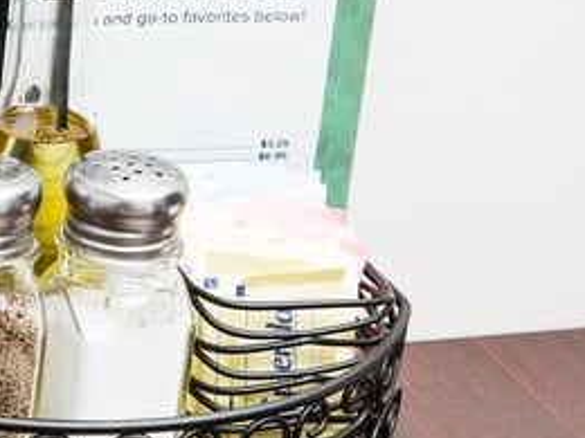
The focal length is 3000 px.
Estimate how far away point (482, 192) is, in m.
1.07
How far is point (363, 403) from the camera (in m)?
0.94
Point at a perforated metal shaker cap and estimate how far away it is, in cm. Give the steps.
Position in the image: (124, 203)
Opposite edges: (66, 194), (181, 212)
Size in pixels = √((181 - 66)² + (212 - 194)²) = 116 px
Physical size ≈ 3.4 cm
Distance = focal length · physical size / size in pixels = 3000 · 3.4 / 116 = 87.9 cm
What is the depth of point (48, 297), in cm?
89.9
